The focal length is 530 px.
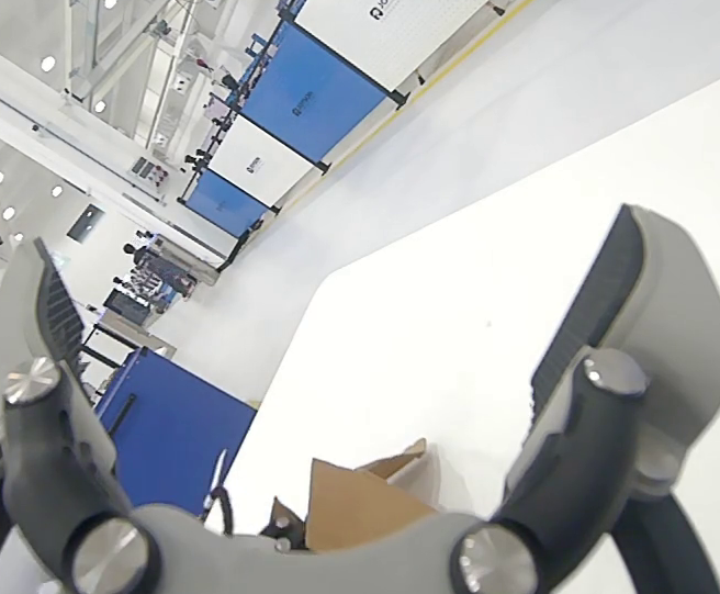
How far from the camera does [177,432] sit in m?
1.57

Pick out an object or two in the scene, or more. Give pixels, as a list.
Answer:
- carton [362, 499]

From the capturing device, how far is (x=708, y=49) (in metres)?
1.48

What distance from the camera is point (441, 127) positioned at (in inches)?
118.27

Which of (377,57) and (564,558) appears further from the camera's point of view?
(377,57)

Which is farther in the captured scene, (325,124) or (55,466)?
(325,124)

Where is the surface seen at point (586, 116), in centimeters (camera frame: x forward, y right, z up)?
(182.0, 78.1, 61.3)

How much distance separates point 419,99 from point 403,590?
3.92m

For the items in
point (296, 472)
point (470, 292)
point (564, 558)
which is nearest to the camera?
point (564, 558)

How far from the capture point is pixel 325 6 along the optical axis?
339.6cm

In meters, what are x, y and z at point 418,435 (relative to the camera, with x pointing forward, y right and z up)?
(0.505, 0.054, -0.121)

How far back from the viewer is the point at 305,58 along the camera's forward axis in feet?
12.59

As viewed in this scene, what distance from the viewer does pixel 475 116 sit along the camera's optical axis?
2.67 metres

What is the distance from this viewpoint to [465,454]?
44.5 cm

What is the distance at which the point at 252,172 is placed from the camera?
5170mm

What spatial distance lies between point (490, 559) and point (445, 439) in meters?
0.42

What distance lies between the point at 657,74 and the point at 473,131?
1.04m

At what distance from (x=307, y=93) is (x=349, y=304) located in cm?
373.3
